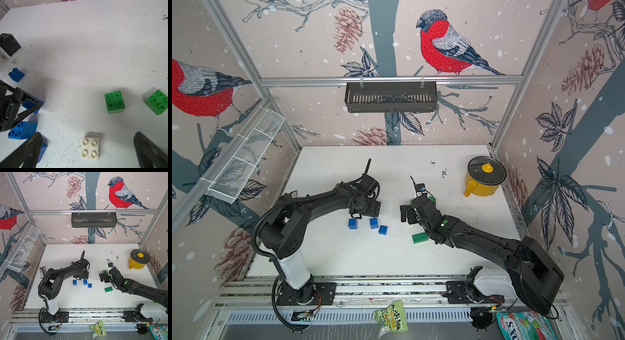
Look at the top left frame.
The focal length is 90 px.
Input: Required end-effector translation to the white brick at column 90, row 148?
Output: Relative to the gripper's fingertips, the white brick at column 90, row 148 is positioned 3 mm to the right, 85 mm down and 40 mm forward.
